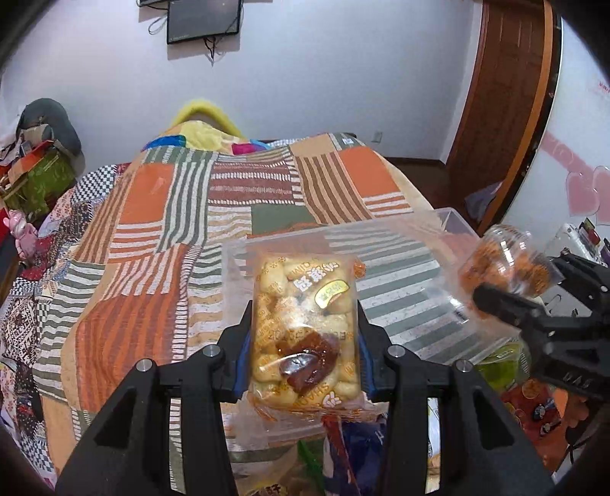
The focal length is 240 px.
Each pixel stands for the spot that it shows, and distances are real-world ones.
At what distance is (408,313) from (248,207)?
33.0 centimetres

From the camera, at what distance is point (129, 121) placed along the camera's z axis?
931mm

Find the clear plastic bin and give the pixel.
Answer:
(400, 267)

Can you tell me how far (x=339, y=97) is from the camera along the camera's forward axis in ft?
4.215

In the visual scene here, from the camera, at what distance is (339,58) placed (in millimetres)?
1077

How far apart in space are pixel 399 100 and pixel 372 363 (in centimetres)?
184.5

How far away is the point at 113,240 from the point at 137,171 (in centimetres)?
19.6

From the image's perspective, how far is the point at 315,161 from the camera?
0.557 metres

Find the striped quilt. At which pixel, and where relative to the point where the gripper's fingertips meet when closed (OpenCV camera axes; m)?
(153, 229), offset (-0.297, -0.068, 0.258)

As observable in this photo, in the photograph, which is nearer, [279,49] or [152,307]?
[152,307]

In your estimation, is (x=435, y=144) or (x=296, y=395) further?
(x=435, y=144)

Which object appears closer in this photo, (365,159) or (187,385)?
(187,385)

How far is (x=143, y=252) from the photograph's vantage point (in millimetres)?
347

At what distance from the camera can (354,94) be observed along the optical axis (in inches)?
50.72

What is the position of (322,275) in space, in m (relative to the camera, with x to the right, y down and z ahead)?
(0.007, 0.012, 0.097)

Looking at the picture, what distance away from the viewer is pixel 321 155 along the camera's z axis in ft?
1.867

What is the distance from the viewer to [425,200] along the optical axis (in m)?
0.481

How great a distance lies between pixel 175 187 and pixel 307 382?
1.635 feet

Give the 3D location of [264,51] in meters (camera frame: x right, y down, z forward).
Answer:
(-0.225, -1.073, 0.946)
